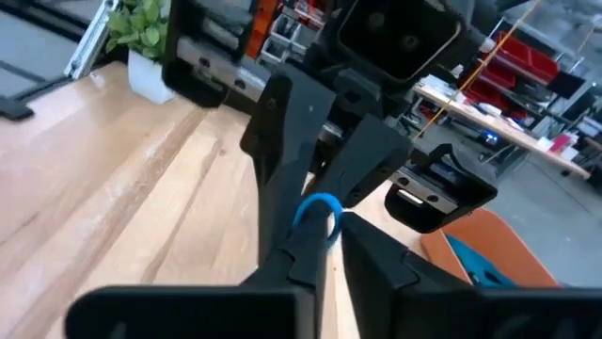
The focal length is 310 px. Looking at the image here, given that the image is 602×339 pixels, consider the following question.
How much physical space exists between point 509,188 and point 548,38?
2.134 metres

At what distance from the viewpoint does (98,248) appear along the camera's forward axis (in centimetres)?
27.0

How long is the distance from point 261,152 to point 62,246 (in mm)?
224

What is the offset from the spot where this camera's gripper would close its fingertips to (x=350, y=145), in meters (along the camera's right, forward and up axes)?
(0.011, 0.028, 0.030)

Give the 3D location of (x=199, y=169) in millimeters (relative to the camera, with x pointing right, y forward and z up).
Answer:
(-136, 405, 2)

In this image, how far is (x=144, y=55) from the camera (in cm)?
41.3

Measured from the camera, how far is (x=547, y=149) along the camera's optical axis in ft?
7.624

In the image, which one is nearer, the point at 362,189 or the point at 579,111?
the point at 362,189

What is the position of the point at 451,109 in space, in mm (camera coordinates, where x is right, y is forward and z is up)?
(1032, 2113, 428)

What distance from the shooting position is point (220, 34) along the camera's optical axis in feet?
0.501

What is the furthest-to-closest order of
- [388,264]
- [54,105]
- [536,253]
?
1. [536,253]
2. [54,105]
3. [388,264]

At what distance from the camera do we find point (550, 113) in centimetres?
372.8

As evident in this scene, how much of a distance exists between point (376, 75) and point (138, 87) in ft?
1.417

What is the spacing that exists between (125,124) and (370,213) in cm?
38.2

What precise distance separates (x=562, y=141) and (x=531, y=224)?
116.5cm

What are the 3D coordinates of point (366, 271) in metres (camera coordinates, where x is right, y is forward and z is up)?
(0.016, 0.078, -0.026)

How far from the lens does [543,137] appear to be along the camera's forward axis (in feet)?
8.046

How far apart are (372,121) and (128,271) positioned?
0.815ft

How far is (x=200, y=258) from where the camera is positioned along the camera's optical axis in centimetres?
30.5

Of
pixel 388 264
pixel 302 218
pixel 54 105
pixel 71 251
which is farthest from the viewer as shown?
pixel 54 105

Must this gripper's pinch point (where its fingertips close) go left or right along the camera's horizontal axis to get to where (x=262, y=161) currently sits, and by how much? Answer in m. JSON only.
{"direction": "left", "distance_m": 0.030}

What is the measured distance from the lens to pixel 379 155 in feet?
0.455

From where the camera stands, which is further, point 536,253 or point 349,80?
point 536,253

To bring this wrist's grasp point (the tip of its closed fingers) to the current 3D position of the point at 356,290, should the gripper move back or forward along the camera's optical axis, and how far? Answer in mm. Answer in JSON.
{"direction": "back", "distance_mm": 22}

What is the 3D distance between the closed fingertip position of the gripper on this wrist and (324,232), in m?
0.022

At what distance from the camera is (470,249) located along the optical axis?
18.59 inches

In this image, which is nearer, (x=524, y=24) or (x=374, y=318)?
(x=374, y=318)
